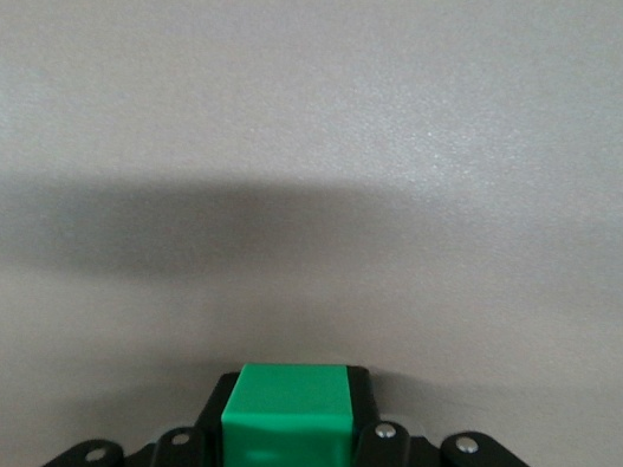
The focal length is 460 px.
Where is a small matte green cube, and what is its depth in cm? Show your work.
Pixel: (289, 413)
Endpoints: (224, 437), (351, 437)
Span in the image = 351 - 224 = 127 px
Physical span ~ 3.3 cm
Distance from the camera = focal length * physical span / span in the image = 460 * 3.3 / 127 = 12.0 cm
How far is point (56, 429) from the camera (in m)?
0.156
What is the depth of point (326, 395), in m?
0.130
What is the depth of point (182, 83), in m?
0.143
